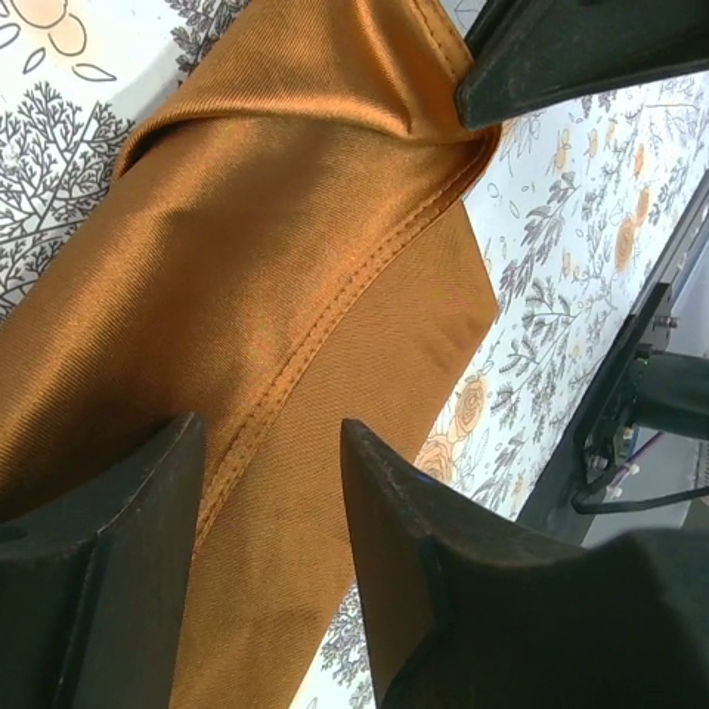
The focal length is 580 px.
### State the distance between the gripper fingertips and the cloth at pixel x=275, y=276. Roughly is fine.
4 centimetres

